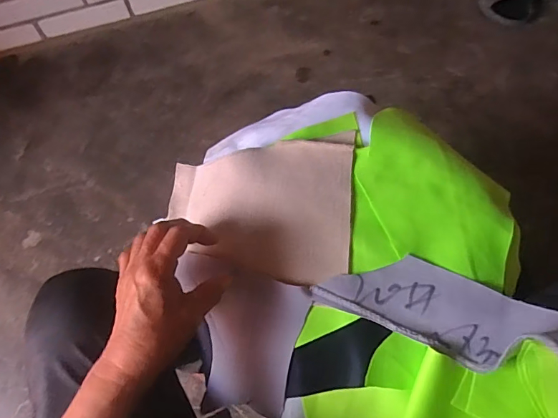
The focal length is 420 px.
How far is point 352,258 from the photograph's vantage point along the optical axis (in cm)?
39.4

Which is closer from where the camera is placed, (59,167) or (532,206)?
(59,167)

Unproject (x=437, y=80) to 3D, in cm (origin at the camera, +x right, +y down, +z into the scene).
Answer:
(37.1, -30.2, 99.8)

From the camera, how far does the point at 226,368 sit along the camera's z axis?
39.7 cm

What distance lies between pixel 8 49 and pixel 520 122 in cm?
129.0

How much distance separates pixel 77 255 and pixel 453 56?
0.984 metres

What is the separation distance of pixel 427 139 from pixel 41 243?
0.796 m

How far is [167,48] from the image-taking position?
3.541 feet

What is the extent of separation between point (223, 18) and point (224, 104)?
268 millimetres

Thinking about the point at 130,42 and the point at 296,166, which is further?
the point at 130,42

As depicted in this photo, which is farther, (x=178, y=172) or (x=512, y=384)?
(x=178, y=172)

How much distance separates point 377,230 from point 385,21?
905 millimetres

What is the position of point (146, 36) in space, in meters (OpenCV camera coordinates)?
(-0.350, -0.455, 1.095)

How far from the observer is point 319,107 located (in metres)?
0.474

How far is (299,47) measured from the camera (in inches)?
43.05

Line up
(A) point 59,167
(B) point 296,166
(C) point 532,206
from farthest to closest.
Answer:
(C) point 532,206, (A) point 59,167, (B) point 296,166

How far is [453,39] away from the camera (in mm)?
1070

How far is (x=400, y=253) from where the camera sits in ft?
1.290

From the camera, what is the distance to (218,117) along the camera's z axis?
0.987 m

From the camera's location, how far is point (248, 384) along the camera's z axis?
38.9 centimetres

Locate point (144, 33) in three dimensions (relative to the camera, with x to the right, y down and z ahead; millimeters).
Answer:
(-357, -463, 1097)

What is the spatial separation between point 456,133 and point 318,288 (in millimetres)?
759

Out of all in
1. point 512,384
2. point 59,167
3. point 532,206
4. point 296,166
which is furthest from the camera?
point 532,206
